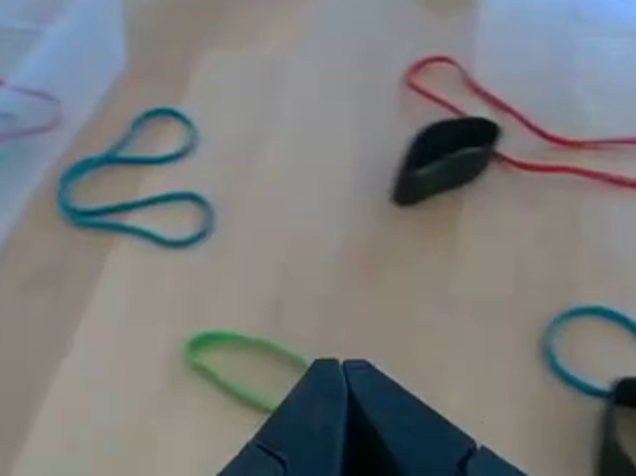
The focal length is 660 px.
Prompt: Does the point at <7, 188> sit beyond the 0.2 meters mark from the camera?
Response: Yes

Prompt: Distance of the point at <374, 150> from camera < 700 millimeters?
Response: Yes

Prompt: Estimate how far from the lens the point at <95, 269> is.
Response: Estimated at 26.0 centimeters.

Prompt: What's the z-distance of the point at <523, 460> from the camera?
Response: I'd say 21.8 centimeters.

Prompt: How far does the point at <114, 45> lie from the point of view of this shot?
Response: Estimated at 32.5 centimeters.

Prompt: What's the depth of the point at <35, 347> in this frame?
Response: Maybe 23.8 centimeters.

